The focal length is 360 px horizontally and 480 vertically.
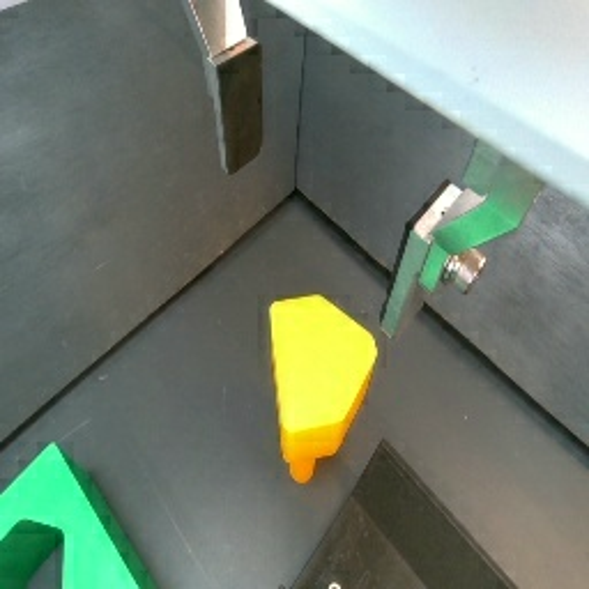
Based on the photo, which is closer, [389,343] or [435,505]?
[435,505]

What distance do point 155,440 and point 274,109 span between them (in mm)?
275

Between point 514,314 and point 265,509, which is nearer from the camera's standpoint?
point 265,509

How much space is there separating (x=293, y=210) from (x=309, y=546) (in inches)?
10.00

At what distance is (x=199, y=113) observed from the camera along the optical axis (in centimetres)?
34.5

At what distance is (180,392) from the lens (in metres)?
0.30

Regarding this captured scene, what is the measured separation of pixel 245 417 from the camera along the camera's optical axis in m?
0.29

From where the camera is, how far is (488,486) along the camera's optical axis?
10.61 inches

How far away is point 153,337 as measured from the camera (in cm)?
32.9

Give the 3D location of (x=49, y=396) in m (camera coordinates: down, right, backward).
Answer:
(0.061, -0.194, -0.291)

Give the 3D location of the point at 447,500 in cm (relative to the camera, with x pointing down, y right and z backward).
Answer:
(11.3, 11.9, -26.5)

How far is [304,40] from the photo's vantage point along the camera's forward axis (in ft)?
1.31

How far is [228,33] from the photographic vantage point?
0.472ft

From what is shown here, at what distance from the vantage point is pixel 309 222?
395mm

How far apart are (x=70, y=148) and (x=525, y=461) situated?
41.0cm

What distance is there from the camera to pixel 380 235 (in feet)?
1.16

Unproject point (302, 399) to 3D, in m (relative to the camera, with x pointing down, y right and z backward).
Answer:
(0.041, 0.008, -0.194)

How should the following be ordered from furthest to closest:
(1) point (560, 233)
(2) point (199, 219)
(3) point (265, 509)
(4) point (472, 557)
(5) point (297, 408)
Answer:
(2) point (199, 219), (1) point (560, 233), (3) point (265, 509), (4) point (472, 557), (5) point (297, 408)

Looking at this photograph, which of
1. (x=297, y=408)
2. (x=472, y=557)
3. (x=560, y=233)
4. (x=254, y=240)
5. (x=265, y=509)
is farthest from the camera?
(x=254, y=240)

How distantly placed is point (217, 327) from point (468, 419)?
0.22 metres

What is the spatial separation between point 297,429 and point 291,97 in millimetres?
303

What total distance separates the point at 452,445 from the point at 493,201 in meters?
0.23
